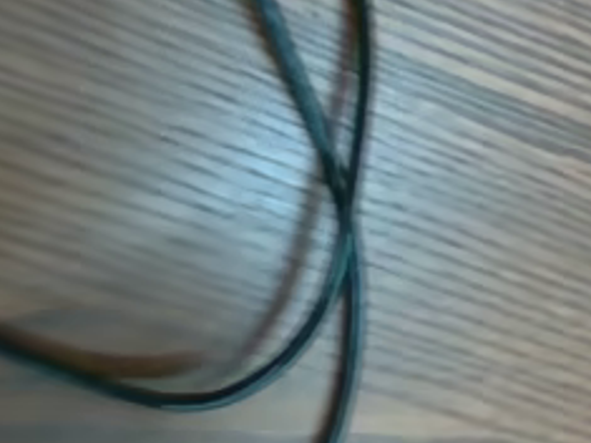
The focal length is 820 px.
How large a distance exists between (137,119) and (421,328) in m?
0.096

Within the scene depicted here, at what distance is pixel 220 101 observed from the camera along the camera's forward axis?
213mm

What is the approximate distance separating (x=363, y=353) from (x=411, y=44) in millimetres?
84

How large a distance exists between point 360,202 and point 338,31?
0.148 feet

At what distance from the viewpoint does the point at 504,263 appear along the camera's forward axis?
0.234 metres

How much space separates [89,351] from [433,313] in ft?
0.312

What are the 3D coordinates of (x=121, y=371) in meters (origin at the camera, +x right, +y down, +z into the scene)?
(-0.046, 0.040, 0.211)

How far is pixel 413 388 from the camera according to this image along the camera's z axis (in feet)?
0.756

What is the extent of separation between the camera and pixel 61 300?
20.6 cm

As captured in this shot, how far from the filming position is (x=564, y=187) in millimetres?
237

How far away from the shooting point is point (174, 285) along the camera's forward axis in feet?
0.698

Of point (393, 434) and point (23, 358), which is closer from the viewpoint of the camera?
point (23, 358)

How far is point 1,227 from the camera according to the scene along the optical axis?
7.94 inches

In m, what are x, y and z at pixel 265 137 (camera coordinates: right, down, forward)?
(-0.008, -0.022, 0.216)

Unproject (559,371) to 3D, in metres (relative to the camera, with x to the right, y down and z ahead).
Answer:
(0.077, 0.044, 0.241)

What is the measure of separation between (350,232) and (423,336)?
0.037 m

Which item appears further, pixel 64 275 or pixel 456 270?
pixel 456 270

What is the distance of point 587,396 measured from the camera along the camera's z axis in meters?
0.244

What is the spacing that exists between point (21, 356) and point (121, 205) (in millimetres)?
46

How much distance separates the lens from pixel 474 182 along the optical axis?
23.1cm
